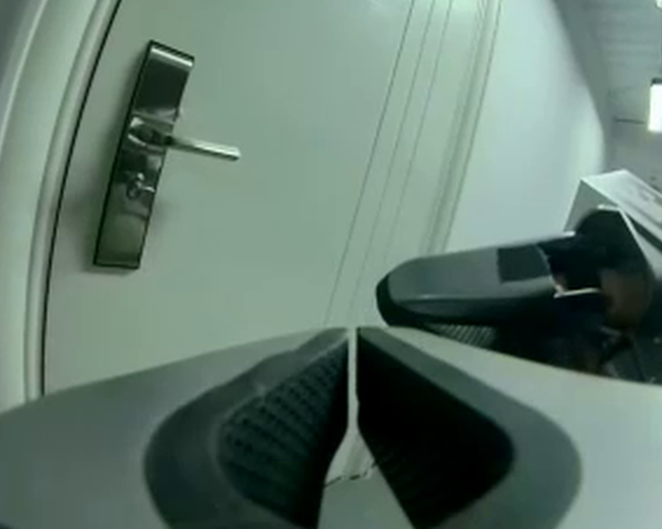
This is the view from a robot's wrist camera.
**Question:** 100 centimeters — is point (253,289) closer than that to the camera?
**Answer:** Yes

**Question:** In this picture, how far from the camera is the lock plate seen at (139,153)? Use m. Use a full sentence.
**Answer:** From where the picture was taken, the lock plate seen at (139,153) is about 0.438 meters away.

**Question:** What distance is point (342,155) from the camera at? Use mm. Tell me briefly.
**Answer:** Measured from the camera, point (342,155) is 692 millimeters away.

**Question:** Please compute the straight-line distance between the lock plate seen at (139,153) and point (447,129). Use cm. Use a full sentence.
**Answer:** Point (447,129) lies at a distance from the lock plate seen at (139,153) of about 79.2 centimeters.

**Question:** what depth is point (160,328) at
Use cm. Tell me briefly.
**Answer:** Point (160,328) appears at a camera distance of 58.2 centimeters.

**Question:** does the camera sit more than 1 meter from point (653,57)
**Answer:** Yes

